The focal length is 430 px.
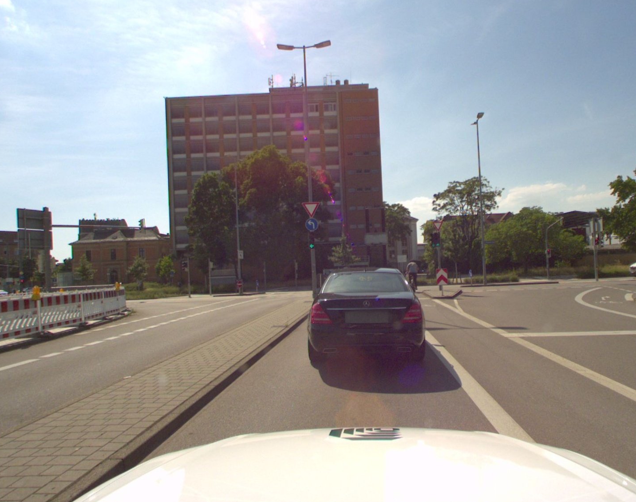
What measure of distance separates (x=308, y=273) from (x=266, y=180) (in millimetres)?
15496

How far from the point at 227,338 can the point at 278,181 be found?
52.3 m

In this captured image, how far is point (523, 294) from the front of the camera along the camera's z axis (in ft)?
63.6

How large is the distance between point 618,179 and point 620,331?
51.1m

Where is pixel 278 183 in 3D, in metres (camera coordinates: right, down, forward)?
(-5.18, -9.06, 59.89)

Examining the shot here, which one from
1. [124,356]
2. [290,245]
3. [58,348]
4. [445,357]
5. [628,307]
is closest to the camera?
[445,357]

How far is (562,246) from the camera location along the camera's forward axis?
4850 cm

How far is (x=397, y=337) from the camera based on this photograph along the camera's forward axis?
19.4 feet

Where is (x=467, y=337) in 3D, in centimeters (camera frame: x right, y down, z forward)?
(316, 179, 875)

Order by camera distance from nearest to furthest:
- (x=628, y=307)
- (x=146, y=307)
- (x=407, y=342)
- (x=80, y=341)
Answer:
1. (x=407, y=342)
2. (x=80, y=341)
3. (x=628, y=307)
4. (x=146, y=307)

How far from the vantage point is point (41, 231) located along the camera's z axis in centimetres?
2797

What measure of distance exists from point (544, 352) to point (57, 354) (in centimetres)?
961

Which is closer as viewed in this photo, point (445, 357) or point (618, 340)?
point (445, 357)

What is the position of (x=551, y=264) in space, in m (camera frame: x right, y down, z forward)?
(31.91, 1.80, 55.68)

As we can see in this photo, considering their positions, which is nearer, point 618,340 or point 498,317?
point 618,340

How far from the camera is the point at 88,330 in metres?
14.0

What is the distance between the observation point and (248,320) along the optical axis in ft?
43.5

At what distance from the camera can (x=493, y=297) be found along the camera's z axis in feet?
60.9

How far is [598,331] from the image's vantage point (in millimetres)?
8840

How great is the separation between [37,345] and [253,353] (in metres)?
7.22

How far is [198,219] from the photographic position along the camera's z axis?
59.9 m

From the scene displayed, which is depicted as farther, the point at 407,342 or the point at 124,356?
the point at 124,356

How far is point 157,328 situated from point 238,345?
20.1ft
